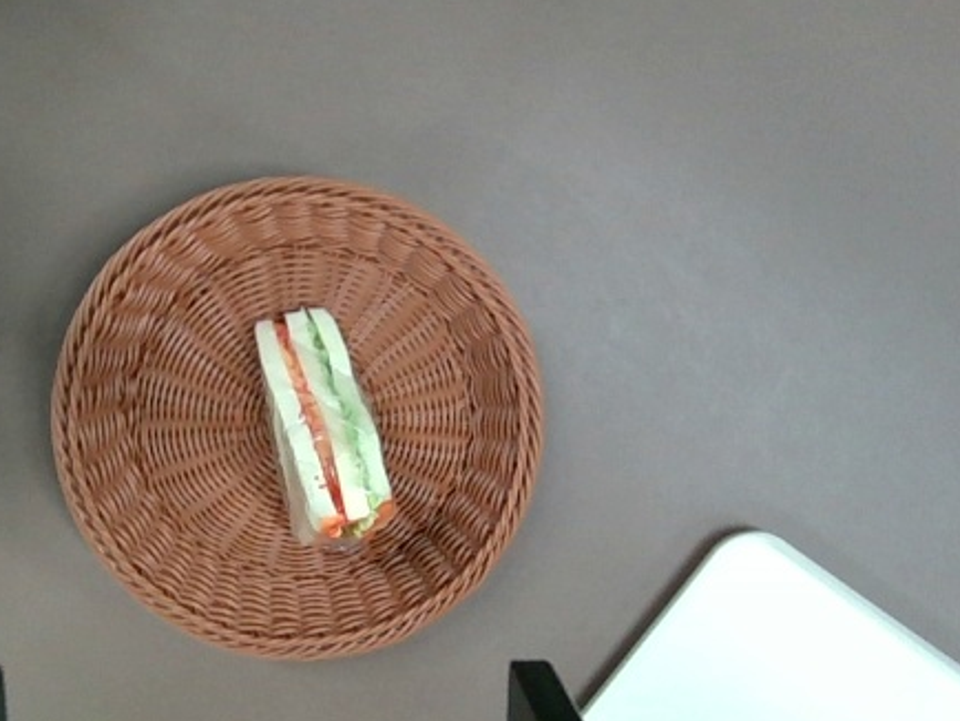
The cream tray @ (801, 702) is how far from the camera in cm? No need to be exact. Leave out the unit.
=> 61
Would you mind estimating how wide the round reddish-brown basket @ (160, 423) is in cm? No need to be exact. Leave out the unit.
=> 29
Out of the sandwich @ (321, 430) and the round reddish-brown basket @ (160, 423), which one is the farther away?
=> round reddish-brown basket
